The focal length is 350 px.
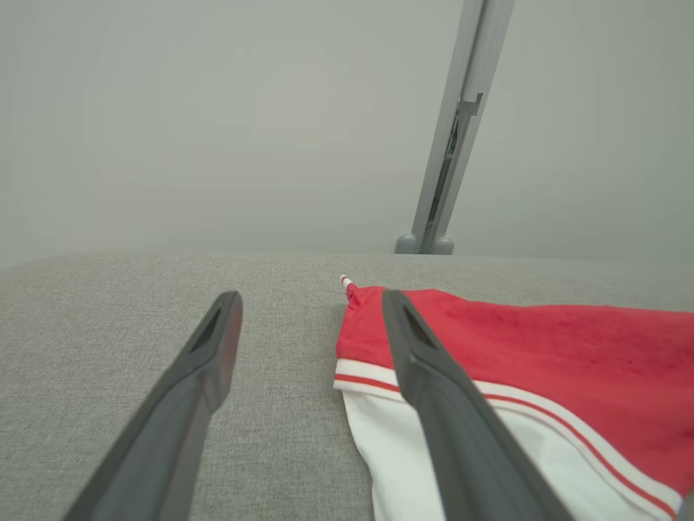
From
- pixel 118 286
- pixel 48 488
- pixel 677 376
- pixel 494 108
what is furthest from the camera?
pixel 494 108

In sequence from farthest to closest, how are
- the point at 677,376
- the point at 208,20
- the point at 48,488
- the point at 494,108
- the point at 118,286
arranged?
the point at 494,108, the point at 208,20, the point at 118,286, the point at 677,376, the point at 48,488

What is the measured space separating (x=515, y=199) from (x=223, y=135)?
560 millimetres

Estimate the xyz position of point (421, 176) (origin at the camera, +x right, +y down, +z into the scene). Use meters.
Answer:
(0.140, -0.157, 0.680)

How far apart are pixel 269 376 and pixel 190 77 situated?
0.527 m

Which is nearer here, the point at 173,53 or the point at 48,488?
the point at 48,488

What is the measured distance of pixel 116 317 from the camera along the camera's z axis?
0.825 ft

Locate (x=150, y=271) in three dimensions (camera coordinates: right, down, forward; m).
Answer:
(-0.183, 0.010, 0.317)

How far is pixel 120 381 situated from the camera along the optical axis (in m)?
0.199

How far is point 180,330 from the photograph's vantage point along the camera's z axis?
9.59 inches

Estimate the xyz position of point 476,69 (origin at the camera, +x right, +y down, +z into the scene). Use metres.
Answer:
(0.211, -0.310, 0.594)

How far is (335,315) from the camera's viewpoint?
276 millimetres

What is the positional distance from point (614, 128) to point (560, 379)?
0.676 metres

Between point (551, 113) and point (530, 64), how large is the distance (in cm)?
9.5

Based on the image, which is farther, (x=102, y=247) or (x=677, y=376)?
(x=102, y=247)

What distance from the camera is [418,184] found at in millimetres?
686

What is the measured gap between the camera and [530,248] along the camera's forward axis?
0.771 m

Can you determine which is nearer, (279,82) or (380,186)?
(279,82)

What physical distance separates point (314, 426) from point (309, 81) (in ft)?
1.772

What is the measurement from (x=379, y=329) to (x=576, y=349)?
10.9cm

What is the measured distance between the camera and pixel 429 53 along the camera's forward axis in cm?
57.6

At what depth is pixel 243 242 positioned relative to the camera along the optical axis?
27.39 inches

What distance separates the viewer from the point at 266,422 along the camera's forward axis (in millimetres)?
185
